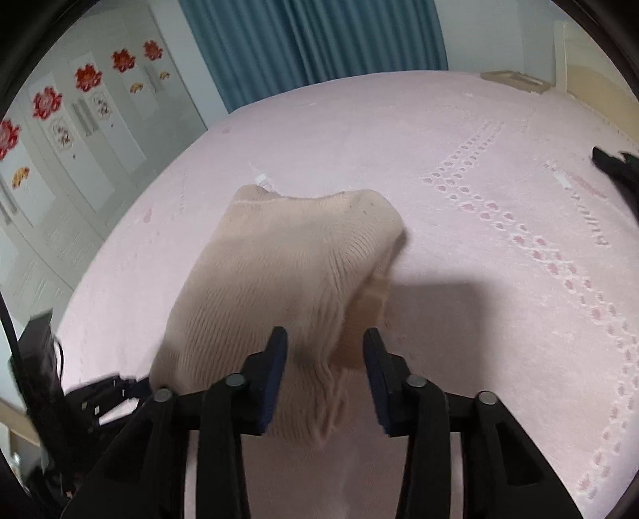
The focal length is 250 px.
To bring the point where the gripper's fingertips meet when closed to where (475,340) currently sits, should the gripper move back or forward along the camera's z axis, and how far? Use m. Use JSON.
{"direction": "forward", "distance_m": 0.035}

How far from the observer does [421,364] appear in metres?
0.167

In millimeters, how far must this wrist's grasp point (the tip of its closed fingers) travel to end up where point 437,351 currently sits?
99

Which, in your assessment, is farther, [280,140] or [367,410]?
[280,140]

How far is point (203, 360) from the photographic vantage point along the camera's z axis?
0.430 feet

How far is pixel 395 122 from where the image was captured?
1.505 ft

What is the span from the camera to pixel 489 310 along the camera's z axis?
175 millimetres

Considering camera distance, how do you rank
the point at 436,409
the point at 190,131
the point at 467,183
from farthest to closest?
the point at 190,131 > the point at 467,183 > the point at 436,409

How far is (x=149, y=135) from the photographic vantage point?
134.0cm

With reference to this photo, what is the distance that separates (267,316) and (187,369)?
0.210ft

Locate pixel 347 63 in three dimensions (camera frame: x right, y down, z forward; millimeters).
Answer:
(175, -1542, 1335)

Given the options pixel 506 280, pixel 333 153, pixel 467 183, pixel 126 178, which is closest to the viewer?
pixel 506 280

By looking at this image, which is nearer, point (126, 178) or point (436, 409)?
point (436, 409)

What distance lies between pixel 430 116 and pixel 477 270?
0.446 meters

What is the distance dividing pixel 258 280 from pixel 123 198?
175.0cm

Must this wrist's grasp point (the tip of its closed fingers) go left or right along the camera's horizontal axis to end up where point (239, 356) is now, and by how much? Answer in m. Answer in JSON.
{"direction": "left", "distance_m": 0.050}

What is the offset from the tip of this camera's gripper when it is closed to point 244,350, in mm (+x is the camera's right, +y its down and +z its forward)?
(-47, 9, 4)

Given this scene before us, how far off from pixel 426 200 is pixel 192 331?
0.283m

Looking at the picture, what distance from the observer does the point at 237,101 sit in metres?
1.669

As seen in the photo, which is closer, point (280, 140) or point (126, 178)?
point (280, 140)

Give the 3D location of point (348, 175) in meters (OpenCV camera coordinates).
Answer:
(0.038, -0.146, 0.354)

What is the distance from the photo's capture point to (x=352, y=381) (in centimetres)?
17.3

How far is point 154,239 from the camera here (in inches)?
16.83

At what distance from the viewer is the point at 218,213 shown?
39.6 cm

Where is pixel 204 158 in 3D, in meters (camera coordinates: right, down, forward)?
(-0.396, -0.378, 0.687)

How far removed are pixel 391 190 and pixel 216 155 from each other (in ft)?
1.982

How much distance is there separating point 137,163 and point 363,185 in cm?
183.1
